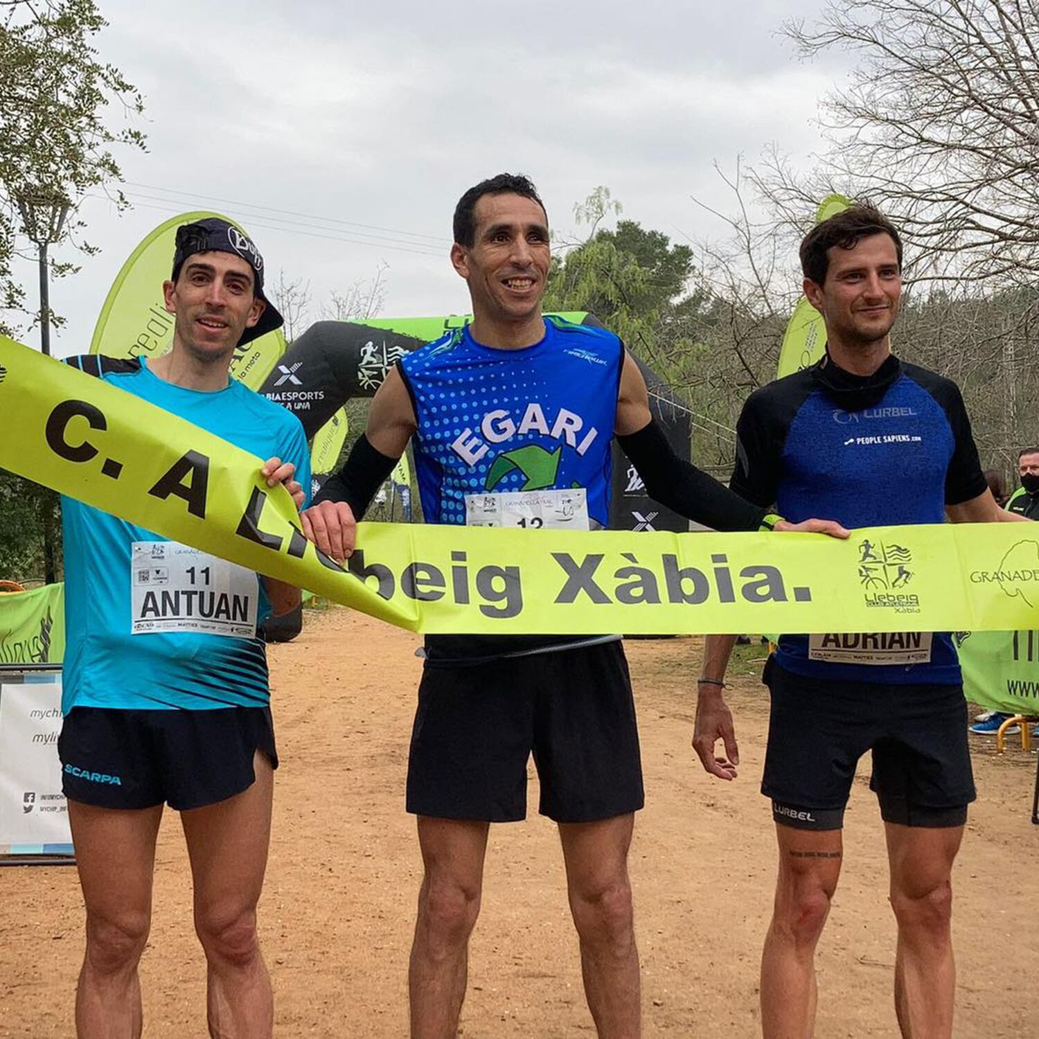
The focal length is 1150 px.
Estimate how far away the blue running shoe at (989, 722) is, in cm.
1022.7
